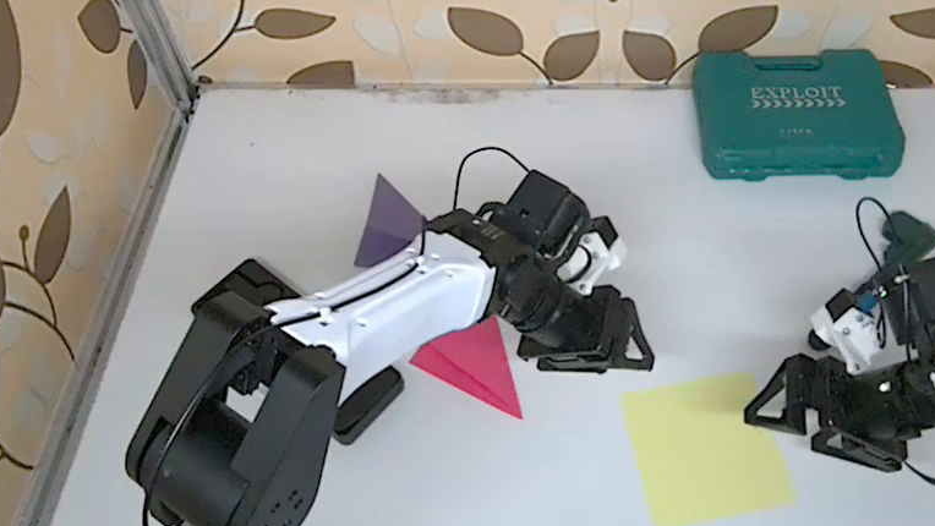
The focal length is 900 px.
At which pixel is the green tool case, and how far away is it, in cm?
(797, 111), 113.8 cm
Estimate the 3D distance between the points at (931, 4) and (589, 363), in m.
0.68
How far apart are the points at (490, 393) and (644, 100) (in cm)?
47.7
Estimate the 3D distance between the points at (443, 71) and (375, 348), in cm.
74.3
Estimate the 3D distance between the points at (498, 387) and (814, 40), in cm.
63.2
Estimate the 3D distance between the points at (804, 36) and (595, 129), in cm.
30.6
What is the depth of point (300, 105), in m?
1.24
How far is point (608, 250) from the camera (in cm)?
85.8
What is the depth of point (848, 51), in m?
1.22
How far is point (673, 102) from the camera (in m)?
1.22
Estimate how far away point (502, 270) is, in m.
0.67
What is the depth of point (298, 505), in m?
0.51
